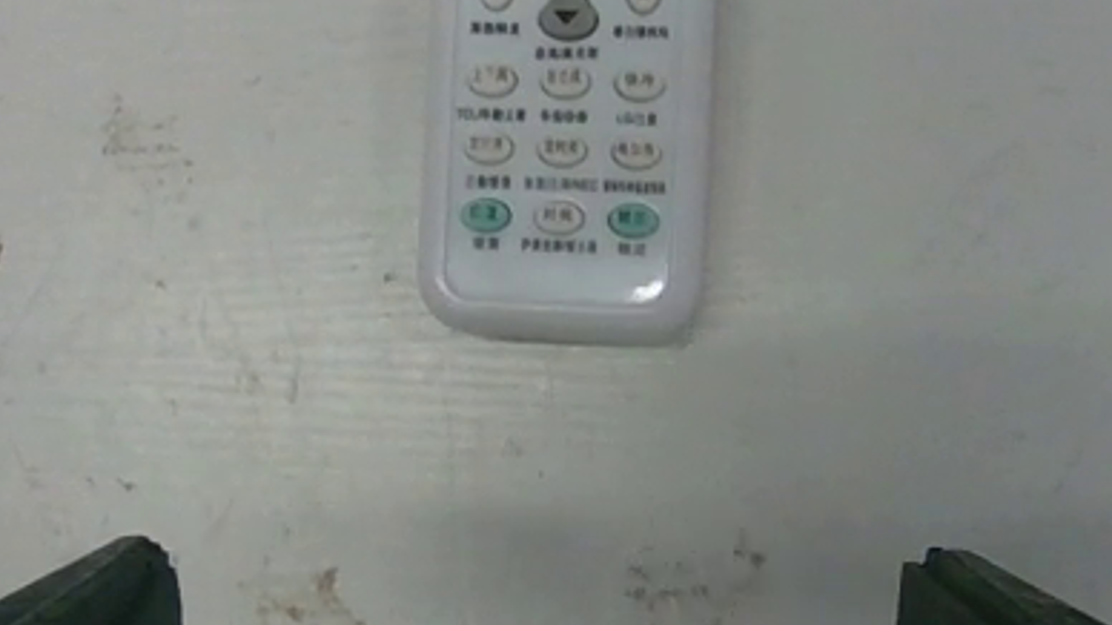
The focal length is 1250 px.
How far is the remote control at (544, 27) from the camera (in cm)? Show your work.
True span ≈ 4.6 cm
Opposite edges: (445, 22), (711, 38)
Span in pixels = √((711 - 445)² + (38 - 22)²) = 266 px
Distance from the camera = focal length × true span / span in pixels = 1250 × 4.6 / 266 = 21.6 cm
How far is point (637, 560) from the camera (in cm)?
23.4
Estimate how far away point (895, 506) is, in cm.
23.0
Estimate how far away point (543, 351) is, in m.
0.23
